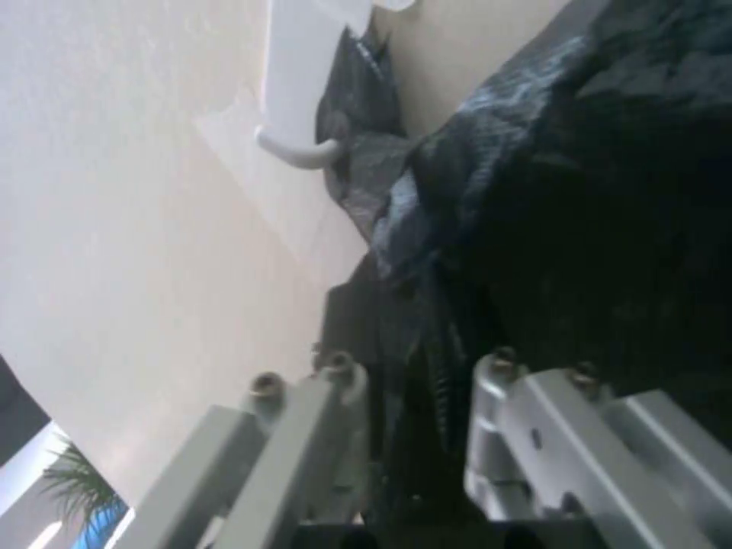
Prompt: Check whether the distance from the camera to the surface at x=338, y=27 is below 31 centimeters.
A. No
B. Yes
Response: B

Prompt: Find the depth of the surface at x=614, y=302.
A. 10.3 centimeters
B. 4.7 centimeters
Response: A

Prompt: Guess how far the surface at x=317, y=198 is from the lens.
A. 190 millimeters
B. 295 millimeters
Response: A

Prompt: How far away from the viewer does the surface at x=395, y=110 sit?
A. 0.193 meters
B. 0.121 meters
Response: B

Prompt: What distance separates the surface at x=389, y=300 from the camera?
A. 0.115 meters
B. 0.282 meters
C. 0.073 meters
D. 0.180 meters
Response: A

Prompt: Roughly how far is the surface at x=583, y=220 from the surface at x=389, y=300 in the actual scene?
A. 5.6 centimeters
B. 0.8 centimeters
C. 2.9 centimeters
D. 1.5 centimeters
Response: A

